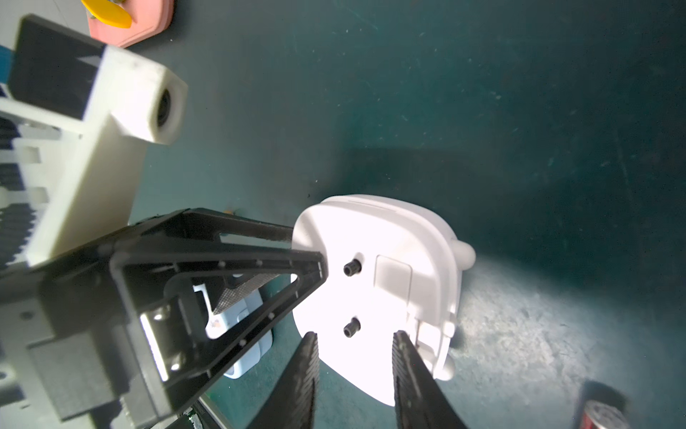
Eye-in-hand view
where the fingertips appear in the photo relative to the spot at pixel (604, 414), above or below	above
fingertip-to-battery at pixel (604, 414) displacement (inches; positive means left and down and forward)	[-4.1, 1.0, -0.3]
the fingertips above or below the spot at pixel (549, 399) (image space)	above
